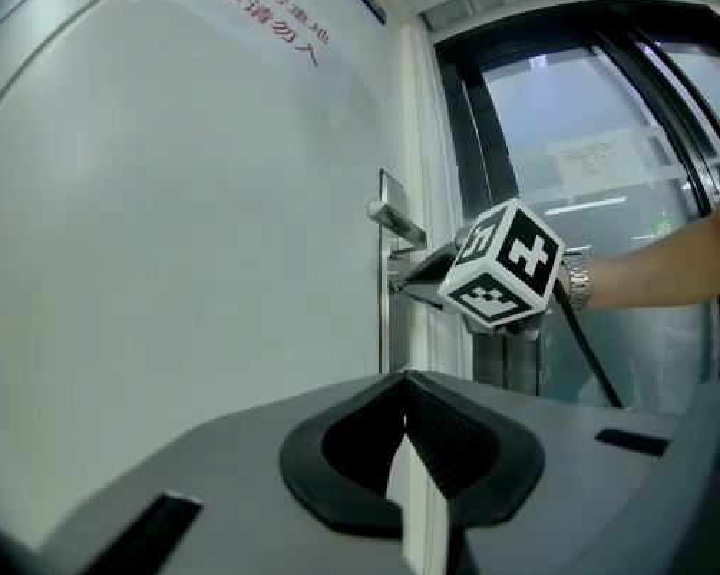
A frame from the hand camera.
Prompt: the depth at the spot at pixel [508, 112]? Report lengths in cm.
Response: approx. 60.1 cm

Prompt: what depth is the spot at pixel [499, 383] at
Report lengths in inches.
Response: approx. 21.9 in

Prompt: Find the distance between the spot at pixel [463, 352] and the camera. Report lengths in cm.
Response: approx. 40.5 cm

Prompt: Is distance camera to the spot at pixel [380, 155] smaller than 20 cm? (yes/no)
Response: no

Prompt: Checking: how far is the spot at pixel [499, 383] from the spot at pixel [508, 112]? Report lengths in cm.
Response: approx. 105.7 cm

